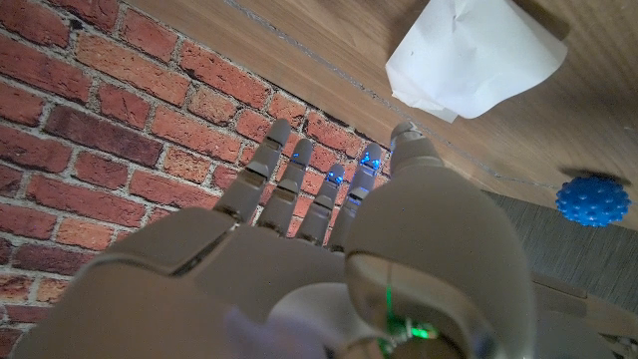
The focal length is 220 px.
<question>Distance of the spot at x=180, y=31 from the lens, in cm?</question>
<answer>44.2 centimetres</answer>
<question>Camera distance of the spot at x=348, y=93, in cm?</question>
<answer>38.0 centimetres</answer>
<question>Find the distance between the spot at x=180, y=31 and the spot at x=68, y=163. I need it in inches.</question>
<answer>12.9 inches</answer>
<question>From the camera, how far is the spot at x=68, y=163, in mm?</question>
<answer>437 millimetres</answer>
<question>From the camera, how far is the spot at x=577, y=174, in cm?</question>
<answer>31.1 centimetres</answer>
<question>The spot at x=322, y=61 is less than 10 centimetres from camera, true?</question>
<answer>No</answer>
